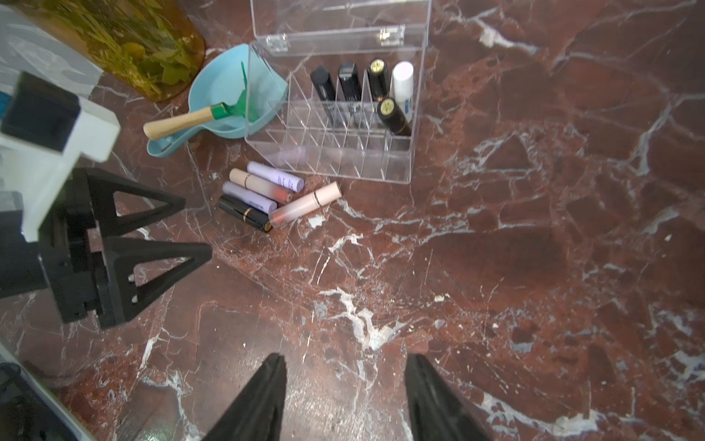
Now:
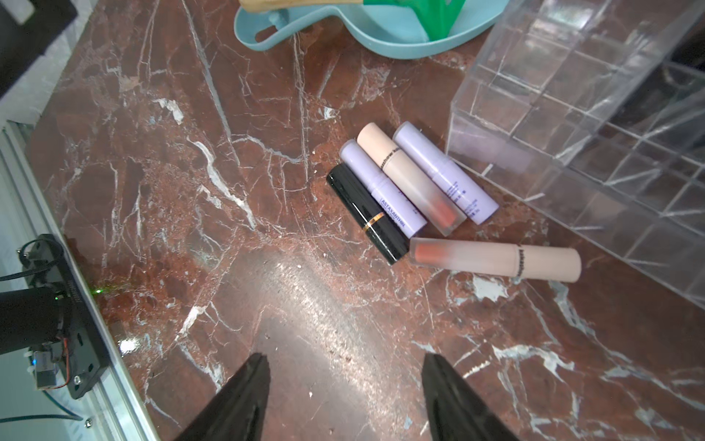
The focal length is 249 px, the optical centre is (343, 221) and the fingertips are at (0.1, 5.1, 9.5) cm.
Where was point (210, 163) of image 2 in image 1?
[147, 235]
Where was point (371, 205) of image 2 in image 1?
[243, 207]
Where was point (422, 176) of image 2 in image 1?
[264, 181]
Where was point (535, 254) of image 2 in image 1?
[320, 191]
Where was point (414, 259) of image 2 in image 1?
[273, 223]
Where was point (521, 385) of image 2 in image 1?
[346, 258]
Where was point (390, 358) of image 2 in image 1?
[283, 287]
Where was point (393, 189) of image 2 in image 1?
[253, 193]
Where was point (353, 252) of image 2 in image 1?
[247, 240]
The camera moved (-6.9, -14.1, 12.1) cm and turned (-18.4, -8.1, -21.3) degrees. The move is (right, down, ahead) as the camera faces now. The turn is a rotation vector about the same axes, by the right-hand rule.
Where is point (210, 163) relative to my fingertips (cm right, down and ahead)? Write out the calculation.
Match in image 1: (147, 235)
Lens distortion: small, but non-square pixels can throw off triangulation
Depth: about 25.2 cm
Right of the camera: about -13.5 cm
Down from the camera: about -5.5 cm
From the fingertips = (right, down, depth) - fingertips = (-13.5, -5.5, 25.2) - (0.1, 5.1, 9.5) = (-13.6, -10.6, 15.7) cm
Between the fingers? no
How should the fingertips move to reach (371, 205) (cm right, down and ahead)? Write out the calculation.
Match in image 1: (243, 207)
Lens distortion: small
With the camera's turn undone = (243, 207) rotated by (18.4, 8.1, 21.3) degrees = (302, 95)
Shift in y = 95 - 205 = -110 px
Pixels from centre = 95 - 221 = -126 px
Depth = (focal length * move down - pixels from centre * move ahead) / shift = (249 * (-14.1) - (-126) * 12.1) / (-110) = (-3510.9 - (-1524.6)) / (-110) = -1986.3 / (-110) = 18.1 cm
Right of the camera = (x - centre x) * depth / focal length = (371 - 343) * 18.1 / 249 = 2.0 cm
Down from the camera = (y - centre y) * depth / focal length = (205 - 221) * 18.1 / 249 = -1.2 cm
From the fingertips = (right, down, depth) - fingertips = (2.0, -1.2, 18.1) - (0.1, 5.1, 9.5) = (1.9, -6.3, 8.6) cm
Between the fingers? no
